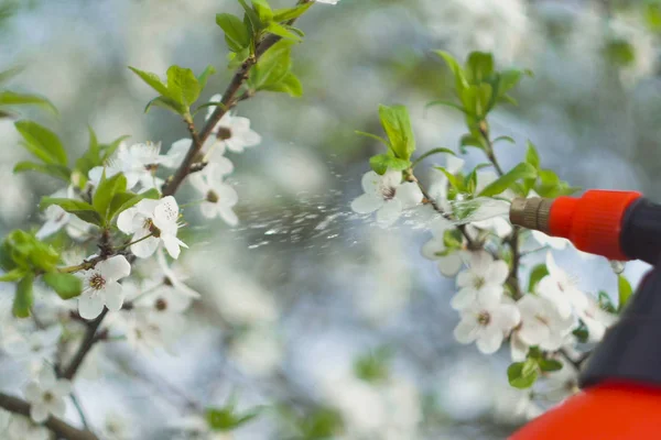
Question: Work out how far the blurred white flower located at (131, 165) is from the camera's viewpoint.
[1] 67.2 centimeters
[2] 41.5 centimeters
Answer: 2

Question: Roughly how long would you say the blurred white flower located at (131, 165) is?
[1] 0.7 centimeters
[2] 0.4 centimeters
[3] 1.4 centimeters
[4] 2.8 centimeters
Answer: 4

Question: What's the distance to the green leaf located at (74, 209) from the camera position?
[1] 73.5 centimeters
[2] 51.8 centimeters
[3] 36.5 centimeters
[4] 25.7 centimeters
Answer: 3

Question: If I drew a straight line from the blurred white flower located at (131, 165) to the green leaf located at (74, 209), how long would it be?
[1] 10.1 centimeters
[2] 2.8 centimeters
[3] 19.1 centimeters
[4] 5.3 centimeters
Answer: 4

